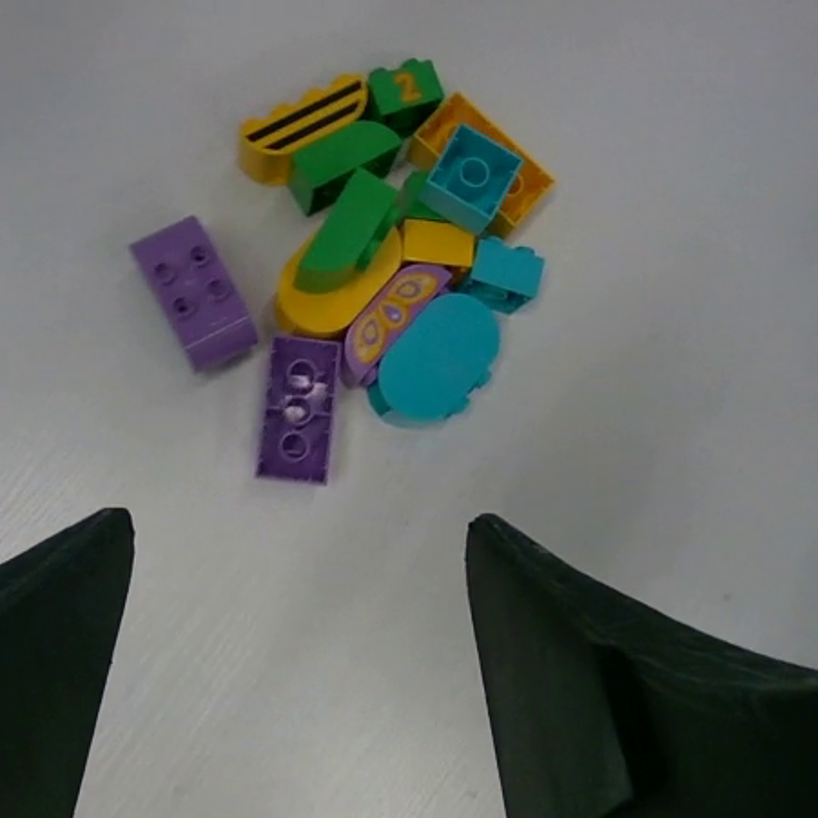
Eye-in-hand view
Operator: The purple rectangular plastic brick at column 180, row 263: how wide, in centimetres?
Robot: 3.0 centimetres
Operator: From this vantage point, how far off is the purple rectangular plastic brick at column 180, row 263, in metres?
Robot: 0.291 metres
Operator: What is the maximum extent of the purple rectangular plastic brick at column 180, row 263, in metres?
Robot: 0.060 metres
